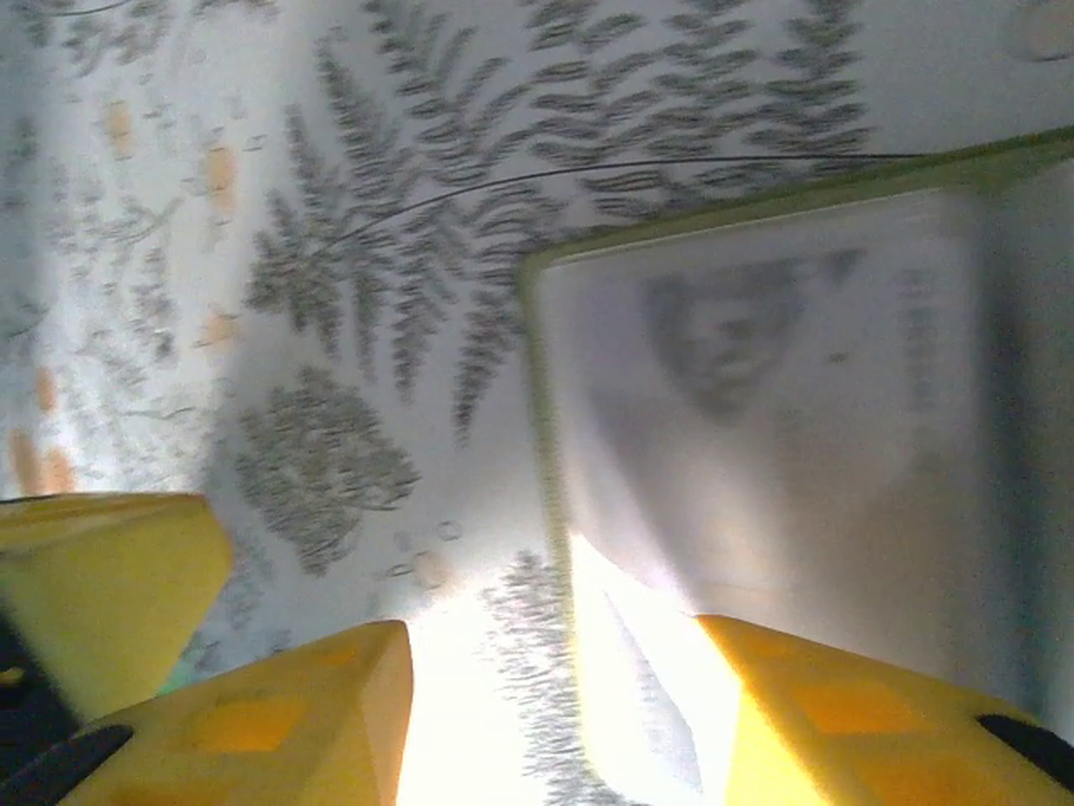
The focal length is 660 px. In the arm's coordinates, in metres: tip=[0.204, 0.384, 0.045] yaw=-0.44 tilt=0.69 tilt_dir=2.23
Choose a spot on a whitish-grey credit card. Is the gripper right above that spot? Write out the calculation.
Whitish-grey credit card: pixel (771, 422)
Spot straight below the gripper: (623, 598)
Error right in the picture ≈ 0.024 m
Error up in the picture ≈ 0.032 m
Picture right, in the arm's axes = (cos(yaw), sin(yaw)) = (cos(-0.44), sin(-0.44)) = (0.905, -0.426)
Picture up, in the arm's axes = (-sin(yaw), cos(yaw)) = (0.426, 0.905)
Move = error right × picture right + error up × picture up = 0.024 × (0.905, -0.426) + 0.032 × (0.426, 0.905) = (0.035, 0.019) m
New position = tip + move = (0.204, 0.384) + (0.035, 0.019) = (0.239, 0.403) m
Length of the move = √(0.035² + 0.019²) = 0.040 m
Lined up (within 0.02 m)? 0.040 ≥ 0.02, so no
